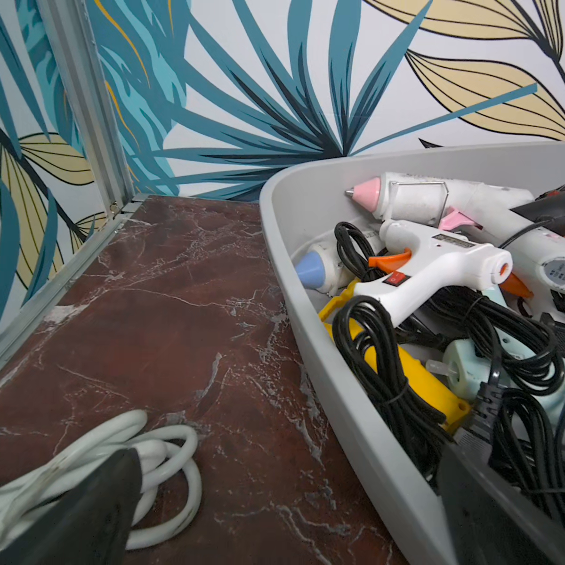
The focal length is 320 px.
lateral offset of the big white glue gun at (445, 203) from the gripper fingers in mm? Format: JSON Positive means right. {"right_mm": 138}
What is the vertical displacement of the big white glue gun at (445, 203) from the gripper axis in the end effector's frame in mm? Format: JSON Use signs: + is up. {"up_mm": 19}
Would moving the gripper 130mm in its pointing direction leave it still before the big white glue gun at (445, 203)? Format: JSON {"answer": true}
